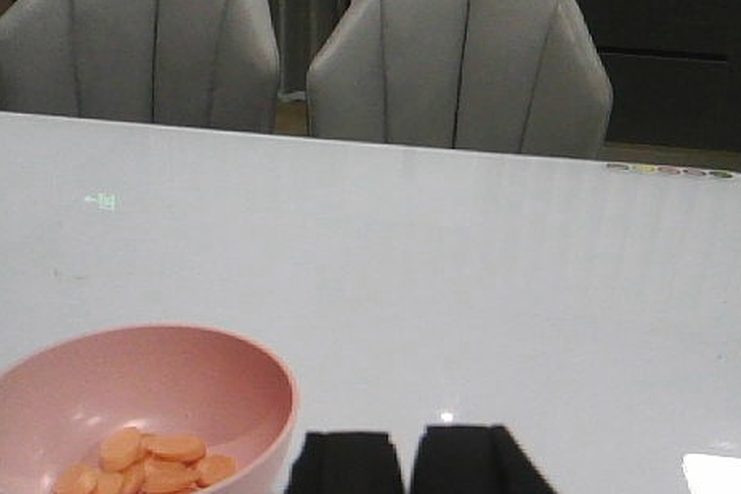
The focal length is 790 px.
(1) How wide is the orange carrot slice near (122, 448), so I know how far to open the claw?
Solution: about 1.8 centimeters
